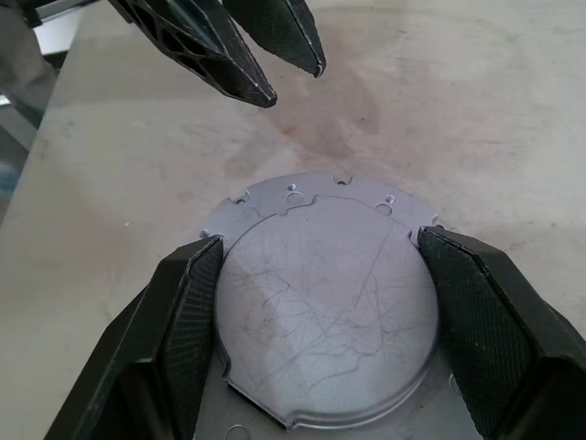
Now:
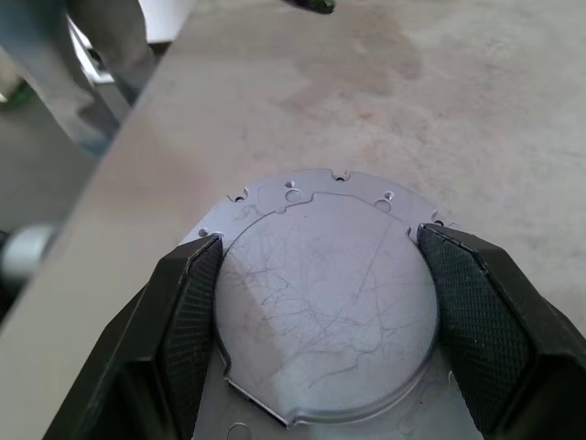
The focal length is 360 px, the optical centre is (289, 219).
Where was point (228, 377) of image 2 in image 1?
on the gripper
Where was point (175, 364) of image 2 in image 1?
on the gripper
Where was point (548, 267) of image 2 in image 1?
hidden
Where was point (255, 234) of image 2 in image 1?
moved
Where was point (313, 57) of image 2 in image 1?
hidden
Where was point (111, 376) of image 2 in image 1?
on the gripper
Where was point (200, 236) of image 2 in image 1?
on the gripper
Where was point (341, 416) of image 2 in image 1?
moved
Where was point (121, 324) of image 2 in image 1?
on the gripper
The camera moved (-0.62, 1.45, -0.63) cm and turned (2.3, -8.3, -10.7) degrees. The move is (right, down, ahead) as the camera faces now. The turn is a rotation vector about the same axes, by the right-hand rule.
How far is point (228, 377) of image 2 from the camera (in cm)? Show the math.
Same point in image 1: it moves with the camera, so can't triangulate
Depth: about 7.9 cm
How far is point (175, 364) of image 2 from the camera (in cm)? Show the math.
Same point in image 1: it moves with the camera, so can't triangulate
Depth: about 6.3 cm
